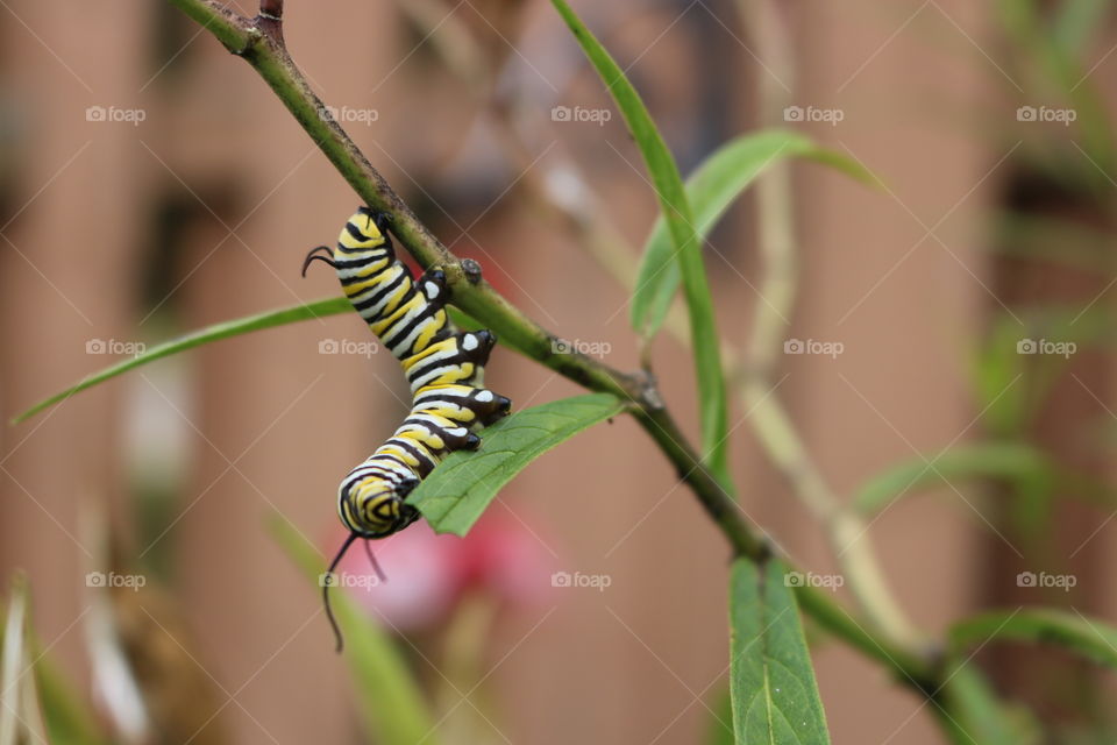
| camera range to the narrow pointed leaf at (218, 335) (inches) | 6 |
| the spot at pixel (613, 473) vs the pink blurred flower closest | pink blurred flower |
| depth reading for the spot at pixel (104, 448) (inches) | 16 |
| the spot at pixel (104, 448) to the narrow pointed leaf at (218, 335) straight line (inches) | 10 |
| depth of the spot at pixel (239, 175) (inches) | 16 |
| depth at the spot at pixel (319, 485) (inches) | 16 |
